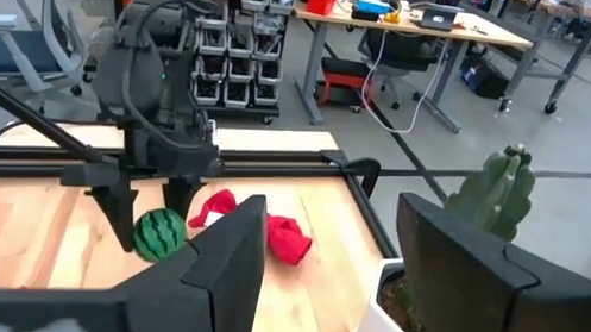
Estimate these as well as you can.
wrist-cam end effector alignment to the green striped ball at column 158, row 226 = 0.160 metres to the left and 0.177 metres down
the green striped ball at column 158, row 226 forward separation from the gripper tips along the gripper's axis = 0.266 metres
